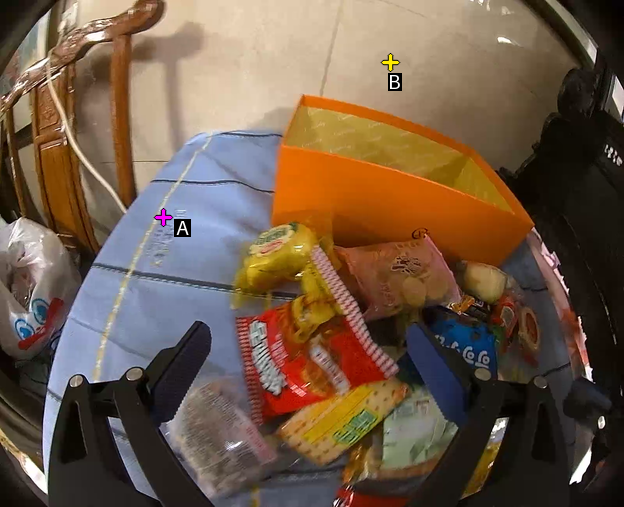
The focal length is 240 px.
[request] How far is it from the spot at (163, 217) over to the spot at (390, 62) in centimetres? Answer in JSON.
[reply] {"estimate_cm": 43.3}
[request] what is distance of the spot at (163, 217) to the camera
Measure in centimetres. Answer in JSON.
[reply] {"estimate_cm": 25.9}
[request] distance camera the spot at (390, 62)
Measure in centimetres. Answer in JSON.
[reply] {"estimate_cm": 29.3}
